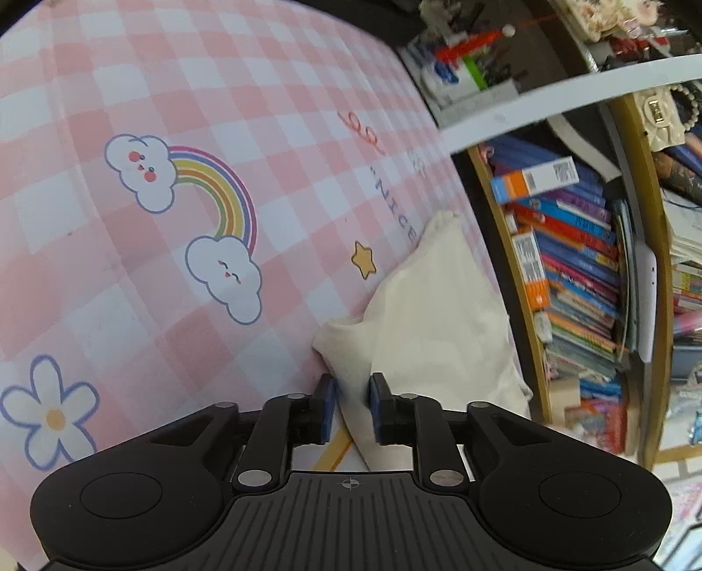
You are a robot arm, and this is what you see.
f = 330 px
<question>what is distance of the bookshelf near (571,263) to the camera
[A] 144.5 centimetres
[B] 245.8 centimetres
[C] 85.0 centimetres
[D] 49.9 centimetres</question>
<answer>[D]</answer>
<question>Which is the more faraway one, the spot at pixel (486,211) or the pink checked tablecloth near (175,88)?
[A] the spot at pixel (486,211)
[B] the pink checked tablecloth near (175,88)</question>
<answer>[A]</answer>
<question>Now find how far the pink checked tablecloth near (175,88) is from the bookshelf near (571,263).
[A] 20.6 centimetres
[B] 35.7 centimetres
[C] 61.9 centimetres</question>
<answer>[C]</answer>
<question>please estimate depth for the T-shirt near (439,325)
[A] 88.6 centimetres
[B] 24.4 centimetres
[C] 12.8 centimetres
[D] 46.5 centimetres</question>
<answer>[B]</answer>
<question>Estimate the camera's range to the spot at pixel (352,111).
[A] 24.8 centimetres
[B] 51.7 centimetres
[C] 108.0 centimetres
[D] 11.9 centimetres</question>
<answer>[A]</answer>
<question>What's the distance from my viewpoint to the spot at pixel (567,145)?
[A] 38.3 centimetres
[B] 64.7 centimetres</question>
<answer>[A]</answer>
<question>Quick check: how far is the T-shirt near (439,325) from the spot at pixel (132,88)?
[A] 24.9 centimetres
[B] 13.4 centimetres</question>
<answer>[A]</answer>
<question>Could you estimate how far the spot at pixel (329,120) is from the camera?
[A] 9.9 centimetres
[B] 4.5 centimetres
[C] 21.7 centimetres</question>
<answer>[C]</answer>
